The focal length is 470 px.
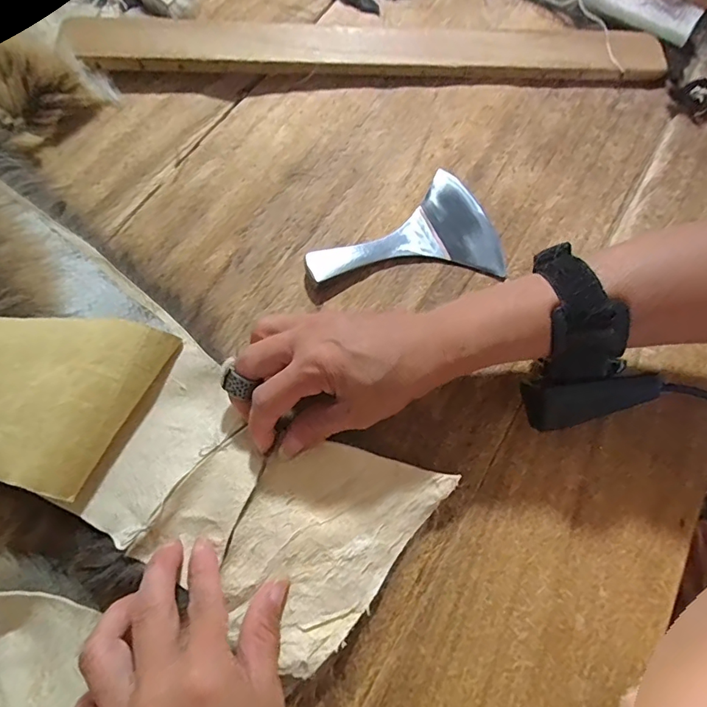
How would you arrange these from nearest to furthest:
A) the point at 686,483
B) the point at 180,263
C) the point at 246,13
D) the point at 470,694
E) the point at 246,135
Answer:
1. the point at 470,694
2. the point at 686,483
3. the point at 180,263
4. the point at 246,135
5. the point at 246,13

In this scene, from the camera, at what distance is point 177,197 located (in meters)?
0.36

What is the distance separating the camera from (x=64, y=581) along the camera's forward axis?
0.818ft

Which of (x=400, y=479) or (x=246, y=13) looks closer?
(x=400, y=479)

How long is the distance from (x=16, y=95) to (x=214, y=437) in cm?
29.8

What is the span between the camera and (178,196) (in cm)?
36.0

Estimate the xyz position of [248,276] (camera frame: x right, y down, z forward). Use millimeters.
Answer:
(-74, -55, 335)

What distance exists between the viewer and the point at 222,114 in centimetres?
39.2

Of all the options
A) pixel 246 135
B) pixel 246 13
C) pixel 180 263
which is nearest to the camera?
pixel 180 263

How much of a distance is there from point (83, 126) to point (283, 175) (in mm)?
171

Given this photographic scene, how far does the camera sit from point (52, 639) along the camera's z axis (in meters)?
0.24

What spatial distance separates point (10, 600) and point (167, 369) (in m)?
0.14

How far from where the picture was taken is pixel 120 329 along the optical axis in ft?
0.91

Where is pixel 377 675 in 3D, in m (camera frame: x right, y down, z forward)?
(0.013, 0.171, 0.253)

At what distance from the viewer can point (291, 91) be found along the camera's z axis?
39.7 centimetres

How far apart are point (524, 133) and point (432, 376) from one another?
0.25 m

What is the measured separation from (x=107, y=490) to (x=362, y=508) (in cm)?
14.7

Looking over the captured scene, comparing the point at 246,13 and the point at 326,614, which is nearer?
the point at 326,614

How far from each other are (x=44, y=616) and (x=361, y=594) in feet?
0.54

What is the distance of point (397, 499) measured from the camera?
0.896 ft

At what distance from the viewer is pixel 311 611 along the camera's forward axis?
0.26 m

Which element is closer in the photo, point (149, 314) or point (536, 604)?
point (536, 604)

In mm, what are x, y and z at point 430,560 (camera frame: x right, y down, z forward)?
(44, 119, 273)
